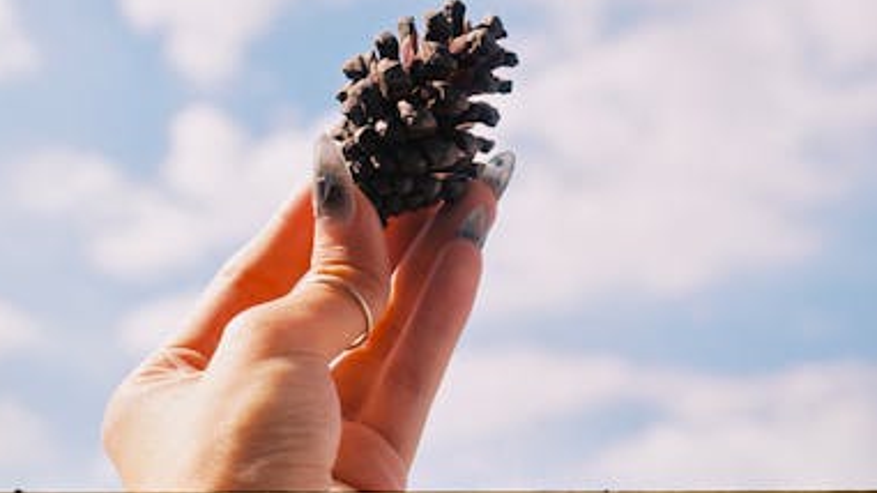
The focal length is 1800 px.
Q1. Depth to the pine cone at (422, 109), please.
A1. roughly 492 mm

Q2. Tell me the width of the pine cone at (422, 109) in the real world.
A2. roughly 46 mm

